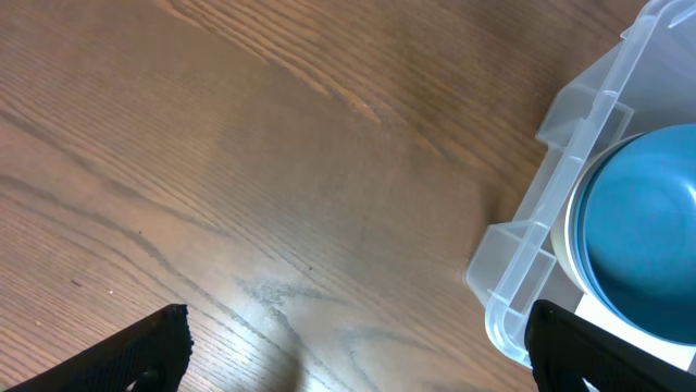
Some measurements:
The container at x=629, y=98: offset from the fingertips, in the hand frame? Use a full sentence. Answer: The fingertips will meet the container at x=629, y=98 after a gripper-frame move of 0.288 meters to the right, 0.004 meters up and 0.300 meters forward.
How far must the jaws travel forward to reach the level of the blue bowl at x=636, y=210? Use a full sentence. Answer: The gripper's remaining advance to be level with the blue bowl at x=636, y=210 is 0.214 meters.
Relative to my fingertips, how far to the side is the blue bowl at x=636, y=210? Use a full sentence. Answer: Relative to the jaws, the side-to-side position of the blue bowl at x=636, y=210 is 0.264 meters to the right.
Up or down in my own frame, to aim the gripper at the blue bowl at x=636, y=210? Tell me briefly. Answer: Go down.
